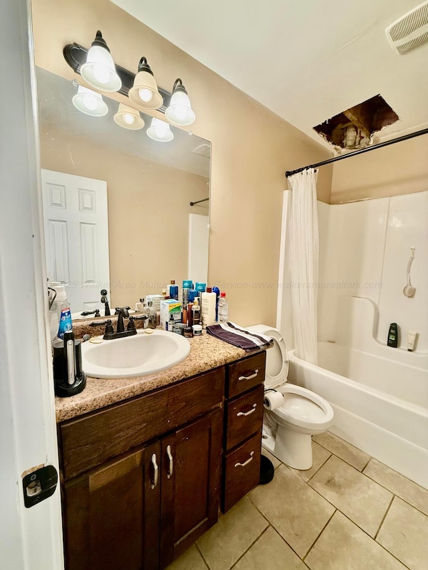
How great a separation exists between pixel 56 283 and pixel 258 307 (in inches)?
53.5

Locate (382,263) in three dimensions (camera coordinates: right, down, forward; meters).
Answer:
(1.57, -0.20, 2.10)

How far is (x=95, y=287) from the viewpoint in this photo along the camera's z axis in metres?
1.11

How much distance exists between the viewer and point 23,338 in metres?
0.33

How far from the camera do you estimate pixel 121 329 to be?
1.06 m

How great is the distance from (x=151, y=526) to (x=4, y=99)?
1.21 metres

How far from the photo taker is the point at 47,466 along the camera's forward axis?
377 mm

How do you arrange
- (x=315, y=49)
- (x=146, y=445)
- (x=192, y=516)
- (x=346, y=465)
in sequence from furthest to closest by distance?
(x=346, y=465), (x=315, y=49), (x=192, y=516), (x=146, y=445)

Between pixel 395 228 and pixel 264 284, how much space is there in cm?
131

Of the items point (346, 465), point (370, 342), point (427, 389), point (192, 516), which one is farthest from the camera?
point (370, 342)

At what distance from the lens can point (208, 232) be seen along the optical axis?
1.47 metres

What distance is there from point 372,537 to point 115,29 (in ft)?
8.80

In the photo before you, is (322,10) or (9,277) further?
(322,10)

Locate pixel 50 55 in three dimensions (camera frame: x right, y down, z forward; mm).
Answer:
(-661, -930, 915)

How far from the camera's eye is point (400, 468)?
1.42m

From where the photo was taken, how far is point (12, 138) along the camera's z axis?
0.97ft

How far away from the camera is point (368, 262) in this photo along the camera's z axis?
2.19m

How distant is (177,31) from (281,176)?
1.09 metres

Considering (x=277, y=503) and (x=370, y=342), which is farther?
(x=370, y=342)

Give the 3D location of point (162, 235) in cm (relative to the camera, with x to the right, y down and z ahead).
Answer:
(-30, -28, 130)

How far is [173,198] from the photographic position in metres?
1.32

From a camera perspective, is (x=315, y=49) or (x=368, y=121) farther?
(x=368, y=121)

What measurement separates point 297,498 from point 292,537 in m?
0.20
